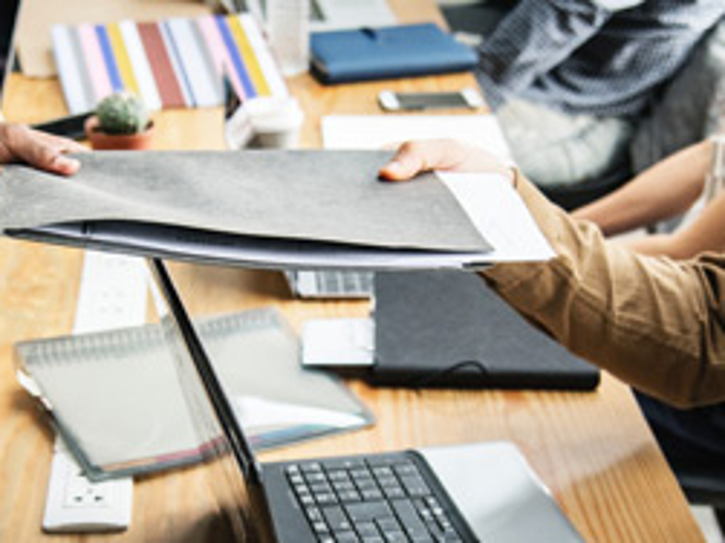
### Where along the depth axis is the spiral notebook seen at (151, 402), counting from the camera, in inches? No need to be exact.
47 inches.

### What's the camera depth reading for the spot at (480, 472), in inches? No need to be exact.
45 inches.

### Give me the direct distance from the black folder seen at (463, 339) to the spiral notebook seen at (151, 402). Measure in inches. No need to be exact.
11 inches.

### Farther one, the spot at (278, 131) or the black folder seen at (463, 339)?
The spot at (278, 131).

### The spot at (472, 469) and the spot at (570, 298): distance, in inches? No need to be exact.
6 inches.

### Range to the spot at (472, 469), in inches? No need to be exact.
45 inches.

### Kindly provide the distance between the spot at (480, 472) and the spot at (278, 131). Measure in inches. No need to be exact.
19 inches.

